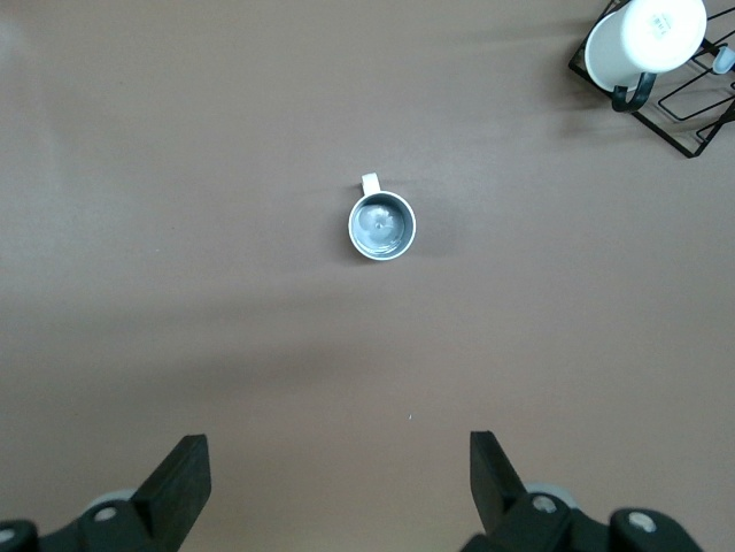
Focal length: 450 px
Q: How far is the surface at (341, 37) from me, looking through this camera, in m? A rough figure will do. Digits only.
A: 0.60
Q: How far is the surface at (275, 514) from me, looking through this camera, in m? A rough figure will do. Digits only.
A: 0.68
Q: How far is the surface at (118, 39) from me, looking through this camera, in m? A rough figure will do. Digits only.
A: 0.59
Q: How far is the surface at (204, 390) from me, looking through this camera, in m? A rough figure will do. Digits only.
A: 0.65
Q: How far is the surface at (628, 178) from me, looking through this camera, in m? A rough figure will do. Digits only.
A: 0.63
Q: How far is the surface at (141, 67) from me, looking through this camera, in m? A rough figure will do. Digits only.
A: 0.60
